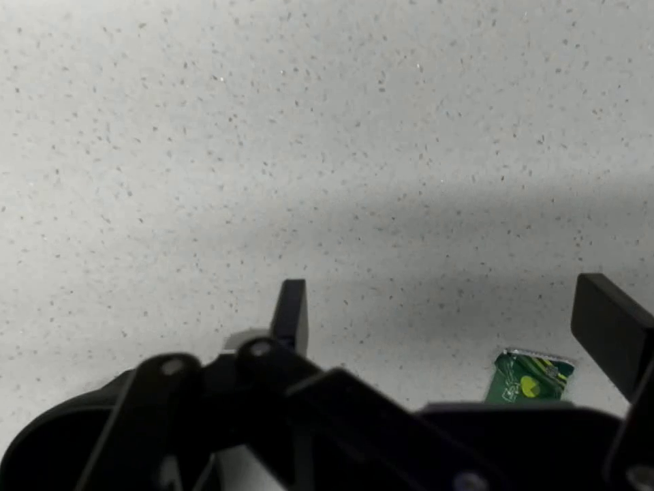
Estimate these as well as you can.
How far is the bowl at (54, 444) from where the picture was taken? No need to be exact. 291 millimeters
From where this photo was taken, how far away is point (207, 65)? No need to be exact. 275 millimeters
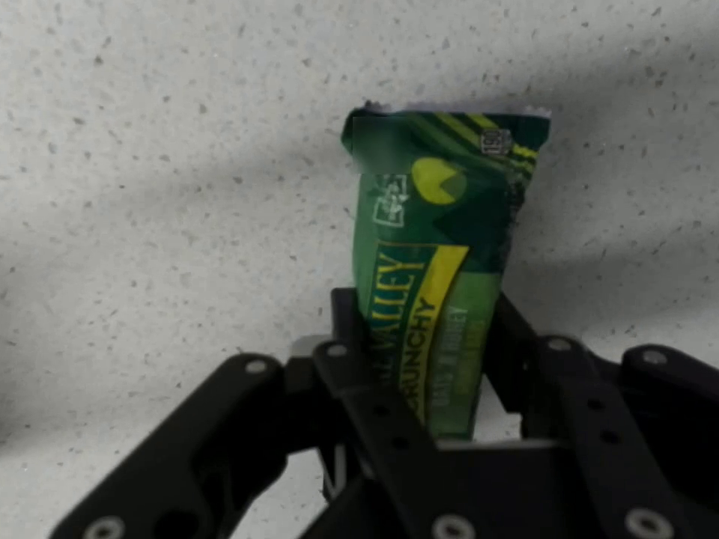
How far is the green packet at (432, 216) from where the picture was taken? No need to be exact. 133 millimeters
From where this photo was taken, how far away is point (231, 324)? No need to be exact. 209 millimeters
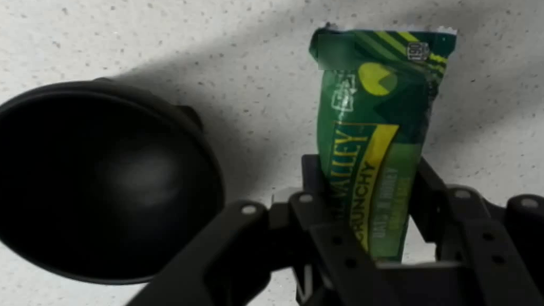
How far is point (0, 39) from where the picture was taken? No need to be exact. 218 millimeters
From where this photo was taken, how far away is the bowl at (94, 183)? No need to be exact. 244 millimeters
